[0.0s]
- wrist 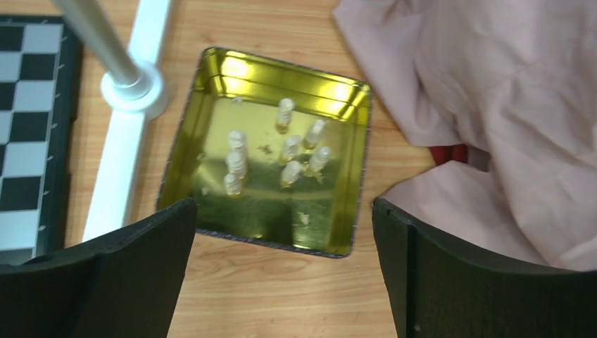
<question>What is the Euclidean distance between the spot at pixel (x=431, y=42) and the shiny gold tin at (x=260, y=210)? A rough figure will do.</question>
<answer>24 centimetres.</answer>
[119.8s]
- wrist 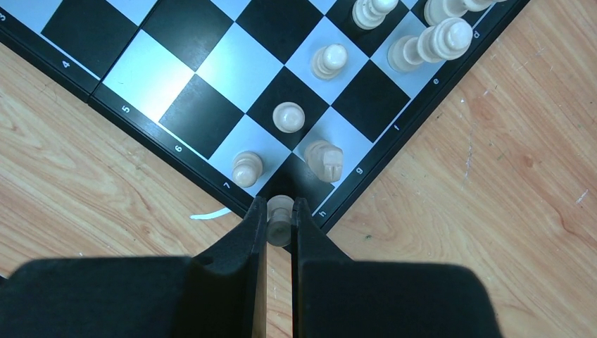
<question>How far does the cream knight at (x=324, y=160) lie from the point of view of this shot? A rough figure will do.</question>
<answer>13 centimetres.</answer>
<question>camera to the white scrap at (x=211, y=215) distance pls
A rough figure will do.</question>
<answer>18 centimetres.</answer>
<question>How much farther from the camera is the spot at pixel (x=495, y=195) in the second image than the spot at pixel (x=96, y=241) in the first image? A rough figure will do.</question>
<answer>11 centimetres.</answer>
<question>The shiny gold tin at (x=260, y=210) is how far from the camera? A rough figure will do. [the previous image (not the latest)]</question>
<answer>31 centimetres.</answer>
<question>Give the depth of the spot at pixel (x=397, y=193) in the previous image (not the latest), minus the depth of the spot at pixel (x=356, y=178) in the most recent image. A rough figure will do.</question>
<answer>15 centimetres.</answer>
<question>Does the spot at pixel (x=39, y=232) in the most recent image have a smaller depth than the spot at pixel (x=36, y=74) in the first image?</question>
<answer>Yes.</answer>
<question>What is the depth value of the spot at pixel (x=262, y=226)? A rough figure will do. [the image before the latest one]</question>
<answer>30 centimetres.</answer>
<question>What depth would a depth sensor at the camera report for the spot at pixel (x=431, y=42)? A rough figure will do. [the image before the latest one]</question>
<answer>30 centimetres.</answer>
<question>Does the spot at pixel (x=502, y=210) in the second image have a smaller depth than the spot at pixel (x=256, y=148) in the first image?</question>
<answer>Yes.</answer>
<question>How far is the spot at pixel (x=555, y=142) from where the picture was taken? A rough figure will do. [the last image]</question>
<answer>20 centimetres.</answer>
